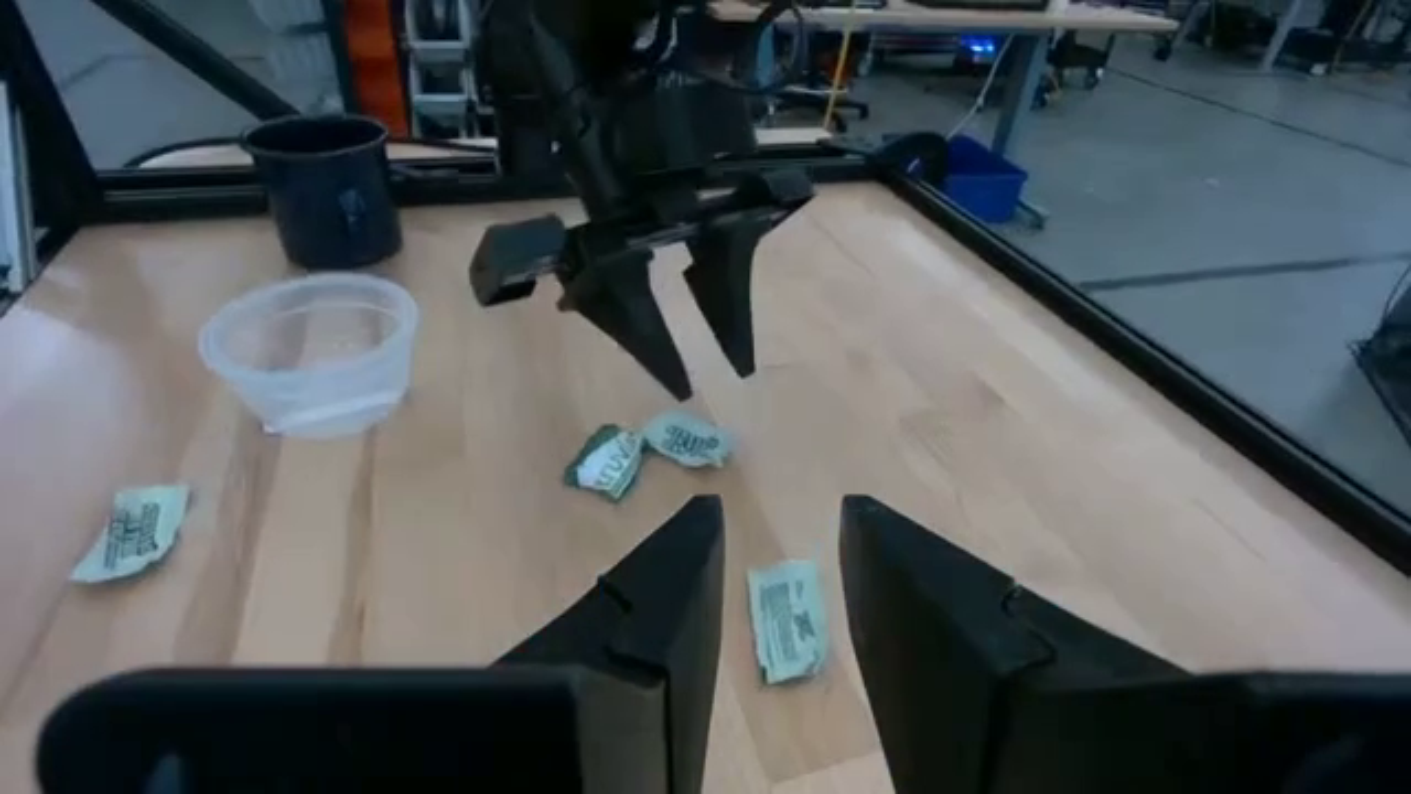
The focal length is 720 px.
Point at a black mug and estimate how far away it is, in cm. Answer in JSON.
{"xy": [320, 153], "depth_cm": 48.6}
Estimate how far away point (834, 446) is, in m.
0.407
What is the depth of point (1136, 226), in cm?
315.3
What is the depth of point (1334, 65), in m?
5.672
